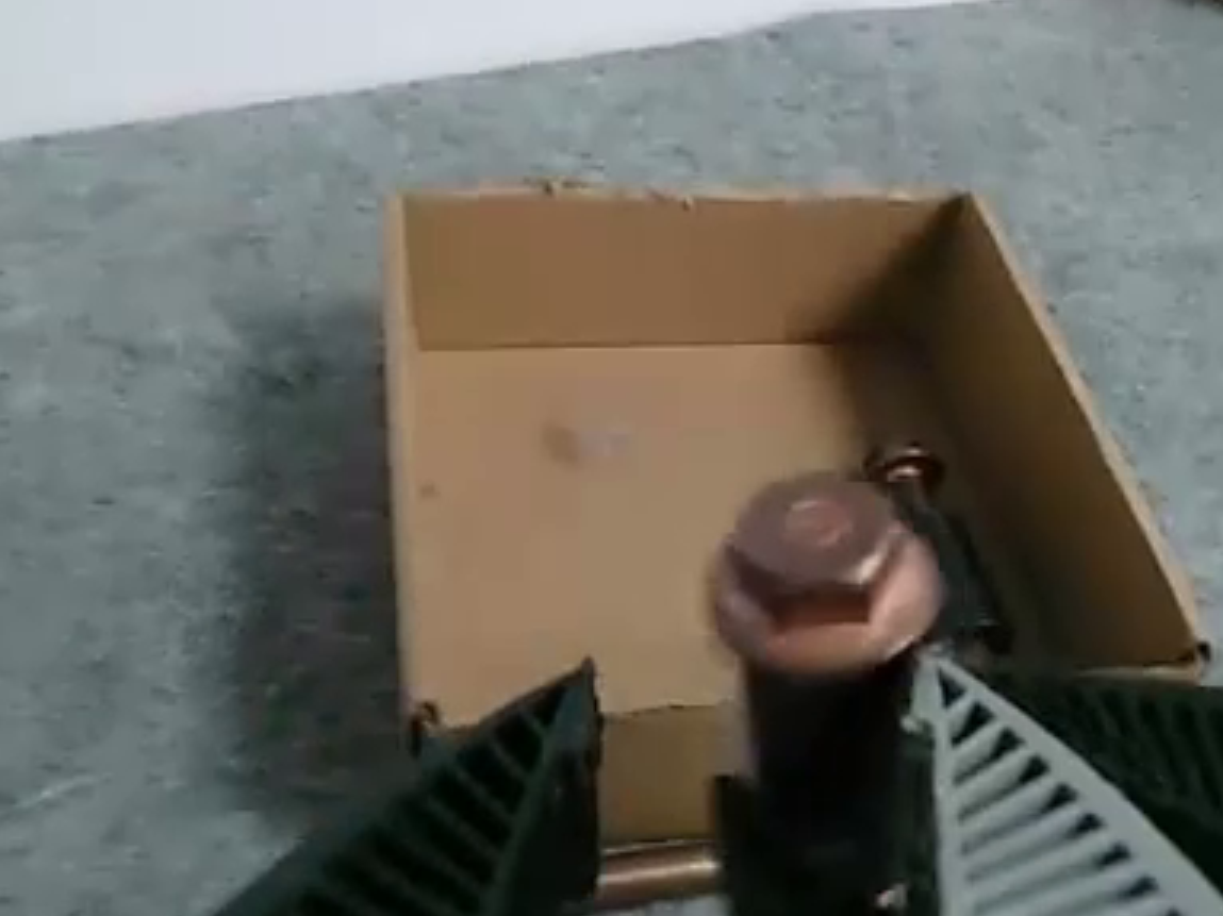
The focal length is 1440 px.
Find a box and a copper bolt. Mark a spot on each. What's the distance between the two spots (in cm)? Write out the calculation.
Box: at (608, 362), depth ≈ 38.5 cm
Copper bolt: at (828, 592), depth ≈ 12.5 cm
Gap in the image plane ≈ 5.3 cm
Depth gap = 38.5 - 12.5 = 26.0 cm
Straight-line distance = √(gap in the image plane² + depth gap²) = √(5.3² + 26.0²) = 26.5 cm
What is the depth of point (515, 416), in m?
0.366
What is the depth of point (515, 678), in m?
0.308
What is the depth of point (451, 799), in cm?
11.4
